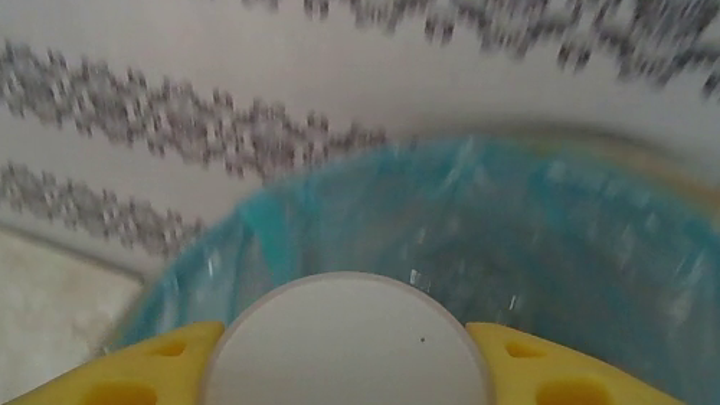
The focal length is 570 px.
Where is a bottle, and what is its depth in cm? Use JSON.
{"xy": [340, 375], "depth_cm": 7.9}
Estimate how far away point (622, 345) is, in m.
0.24
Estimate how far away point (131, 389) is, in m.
0.07
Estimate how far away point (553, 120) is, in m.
0.27
